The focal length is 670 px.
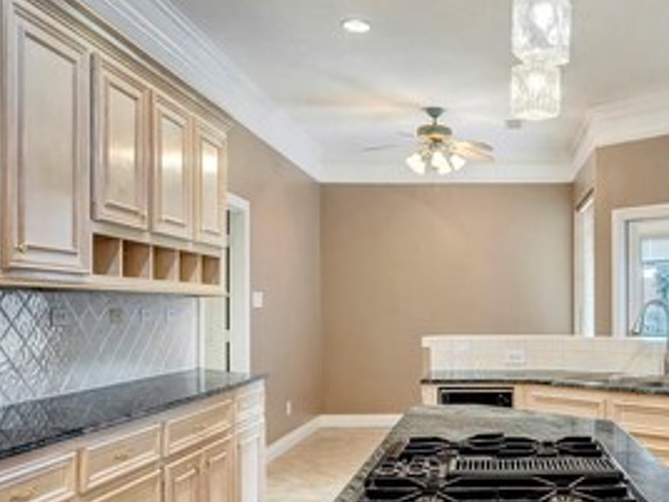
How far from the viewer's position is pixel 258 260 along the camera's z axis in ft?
17.9

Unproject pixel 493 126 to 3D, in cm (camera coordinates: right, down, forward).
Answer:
(142, -110, 581)

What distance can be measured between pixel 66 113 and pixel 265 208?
2958 mm

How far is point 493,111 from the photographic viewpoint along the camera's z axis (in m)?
5.38

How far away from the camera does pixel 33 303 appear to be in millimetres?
3084

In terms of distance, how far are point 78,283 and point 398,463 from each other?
1.59 m

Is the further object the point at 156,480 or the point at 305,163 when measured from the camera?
the point at 305,163

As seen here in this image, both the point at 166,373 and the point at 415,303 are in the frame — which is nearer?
the point at 166,373

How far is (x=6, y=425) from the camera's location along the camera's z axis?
2438 millimetres

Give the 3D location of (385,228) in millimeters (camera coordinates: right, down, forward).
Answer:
(591, -225, 7135)

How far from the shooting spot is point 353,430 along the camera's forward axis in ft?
22.6

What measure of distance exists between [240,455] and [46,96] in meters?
1.90

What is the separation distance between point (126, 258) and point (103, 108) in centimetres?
70

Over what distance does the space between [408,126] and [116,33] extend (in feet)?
10.8

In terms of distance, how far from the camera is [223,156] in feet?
13.1

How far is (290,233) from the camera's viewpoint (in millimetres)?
6305

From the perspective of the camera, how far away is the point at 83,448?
7.70 feet

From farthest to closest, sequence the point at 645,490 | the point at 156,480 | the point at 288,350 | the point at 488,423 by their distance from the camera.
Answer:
the point at 288,350 > the point at 156,480 > the point at 488,423 > the point at 645,490

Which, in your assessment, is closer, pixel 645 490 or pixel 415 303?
pixel 645 490

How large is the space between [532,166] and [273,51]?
3450 millimetres

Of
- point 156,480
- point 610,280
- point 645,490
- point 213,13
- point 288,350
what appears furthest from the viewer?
point 288,350

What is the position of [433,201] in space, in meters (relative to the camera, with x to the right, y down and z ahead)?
(1.08, -0.52, 7.07)

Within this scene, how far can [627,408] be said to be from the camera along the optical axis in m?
2.83
